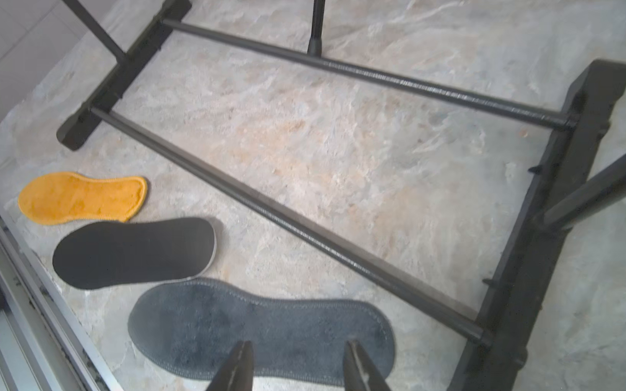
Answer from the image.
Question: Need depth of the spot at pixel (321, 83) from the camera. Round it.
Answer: Around 34 cm

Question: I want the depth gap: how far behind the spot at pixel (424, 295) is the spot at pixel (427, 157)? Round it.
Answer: Around 6 cm

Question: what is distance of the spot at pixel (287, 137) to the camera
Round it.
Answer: Around 31 cm

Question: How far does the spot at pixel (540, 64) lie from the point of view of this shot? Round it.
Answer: Around 28 cm

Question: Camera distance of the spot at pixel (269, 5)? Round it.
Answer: Around 43 cm

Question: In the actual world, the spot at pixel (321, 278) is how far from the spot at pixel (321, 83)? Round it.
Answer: Around 23 cm

